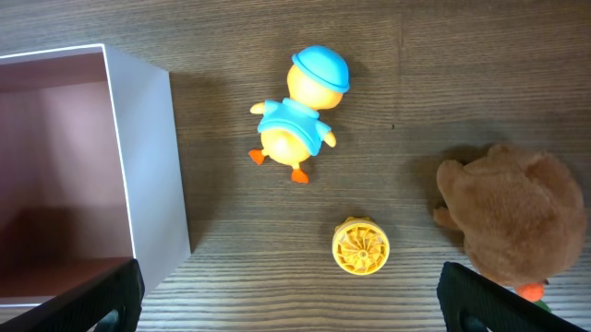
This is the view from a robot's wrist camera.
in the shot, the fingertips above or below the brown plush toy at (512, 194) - below
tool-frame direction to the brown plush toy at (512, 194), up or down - down
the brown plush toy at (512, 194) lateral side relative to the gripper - right
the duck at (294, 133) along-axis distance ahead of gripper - 159 millimetres
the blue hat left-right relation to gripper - right
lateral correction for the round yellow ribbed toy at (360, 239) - right
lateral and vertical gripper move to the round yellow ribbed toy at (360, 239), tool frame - 60 millimetres right, 102 millimetres down
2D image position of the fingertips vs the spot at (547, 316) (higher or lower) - higher
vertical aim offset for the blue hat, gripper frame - 47 millimetres up
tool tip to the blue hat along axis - 180 millimetres
